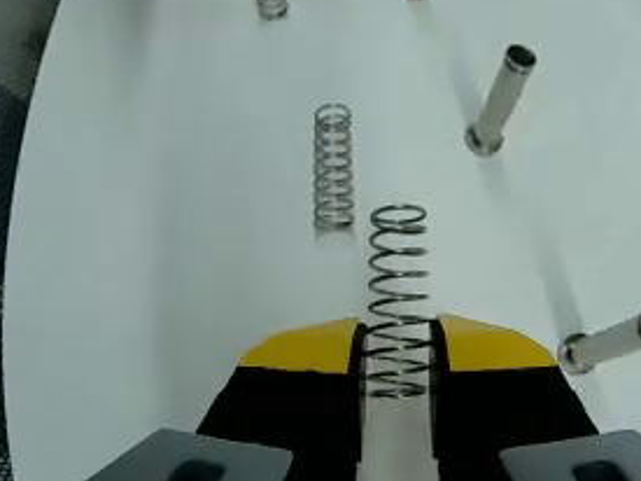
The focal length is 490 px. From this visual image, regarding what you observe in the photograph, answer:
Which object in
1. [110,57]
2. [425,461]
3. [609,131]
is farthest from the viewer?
[110,57]

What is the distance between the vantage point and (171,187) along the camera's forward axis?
0.664 feet

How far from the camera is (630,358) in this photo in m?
0.17

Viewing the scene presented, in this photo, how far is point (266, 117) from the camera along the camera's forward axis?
0.701 feet

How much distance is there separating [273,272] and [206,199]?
0.04 m

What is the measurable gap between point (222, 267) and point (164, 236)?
28 millimetres

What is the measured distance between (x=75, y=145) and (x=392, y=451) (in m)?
0.18

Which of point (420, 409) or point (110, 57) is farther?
point (110, 57)

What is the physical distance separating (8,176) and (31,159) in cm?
3.4

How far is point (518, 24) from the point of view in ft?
0.76

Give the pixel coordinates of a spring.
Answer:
[397, 297]

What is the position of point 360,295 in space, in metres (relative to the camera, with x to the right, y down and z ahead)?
(0.014, 0.021, 0.186)

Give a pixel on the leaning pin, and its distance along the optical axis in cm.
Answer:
(618, 342), 13.5 cm

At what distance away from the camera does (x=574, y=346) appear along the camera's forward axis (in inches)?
6.65

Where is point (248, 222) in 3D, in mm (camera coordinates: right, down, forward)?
(-29, -6, 197)

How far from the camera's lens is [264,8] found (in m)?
0.23

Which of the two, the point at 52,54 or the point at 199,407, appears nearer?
the point at 199,407

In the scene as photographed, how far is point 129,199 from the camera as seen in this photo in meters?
0.20

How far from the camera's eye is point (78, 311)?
0.603 ft
